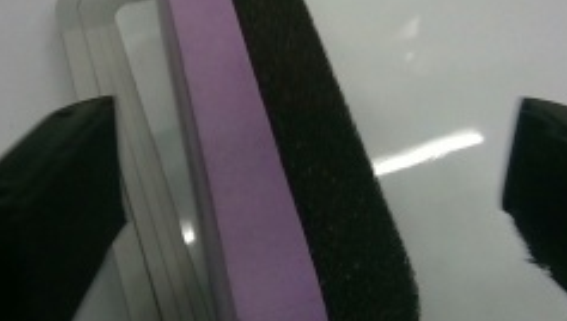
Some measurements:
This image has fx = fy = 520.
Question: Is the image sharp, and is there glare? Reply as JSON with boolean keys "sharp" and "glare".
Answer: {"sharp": false, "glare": true}

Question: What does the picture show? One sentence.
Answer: A close-up, slightly blurry view of a purple and black eraser-like block beside a grey frame-like object on a shiny white surface, with dark gripper fingers at the left and right edges.

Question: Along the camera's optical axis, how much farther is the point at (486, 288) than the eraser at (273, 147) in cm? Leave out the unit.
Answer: 4.7

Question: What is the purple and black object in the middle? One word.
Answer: Eraser

